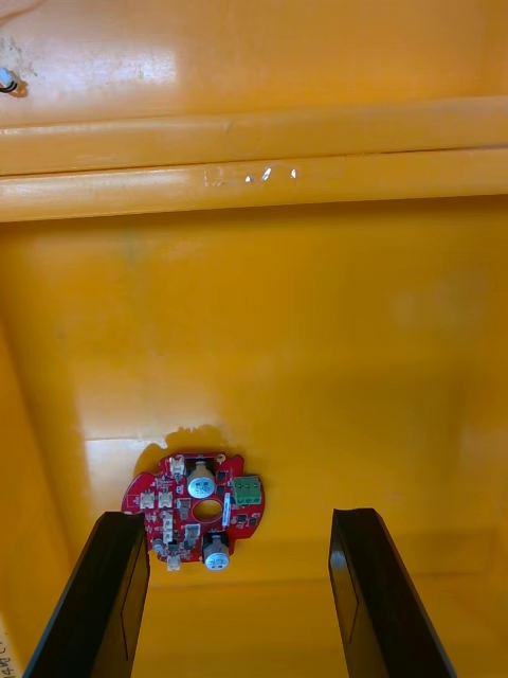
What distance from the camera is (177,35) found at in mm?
179

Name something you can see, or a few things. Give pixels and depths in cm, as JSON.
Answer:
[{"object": "round red circuit board", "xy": [196, 509], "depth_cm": 26.6}]

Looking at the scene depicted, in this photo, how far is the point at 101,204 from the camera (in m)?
0.144

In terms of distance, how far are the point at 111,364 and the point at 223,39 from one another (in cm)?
17.1

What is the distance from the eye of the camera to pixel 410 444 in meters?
0.257

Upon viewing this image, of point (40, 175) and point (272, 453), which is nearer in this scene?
point (40, 175)

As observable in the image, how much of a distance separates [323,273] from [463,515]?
0.198 metres

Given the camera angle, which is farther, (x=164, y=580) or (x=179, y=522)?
(x=164, y=580)

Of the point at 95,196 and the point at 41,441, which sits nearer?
the point at 95,196

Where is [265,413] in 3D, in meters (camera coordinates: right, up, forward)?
(0.013, -0.051, 0.248)

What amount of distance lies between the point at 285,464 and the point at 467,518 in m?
0.134

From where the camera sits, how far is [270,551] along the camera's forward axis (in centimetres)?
28.9

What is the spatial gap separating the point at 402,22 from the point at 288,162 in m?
0.101

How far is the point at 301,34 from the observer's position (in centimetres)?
17.9

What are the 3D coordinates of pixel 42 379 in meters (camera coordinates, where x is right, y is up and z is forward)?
(-0.117, -0.030, 0.240)

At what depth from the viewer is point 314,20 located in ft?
0.582

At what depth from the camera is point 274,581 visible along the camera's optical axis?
11.81 inches

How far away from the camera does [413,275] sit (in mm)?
218
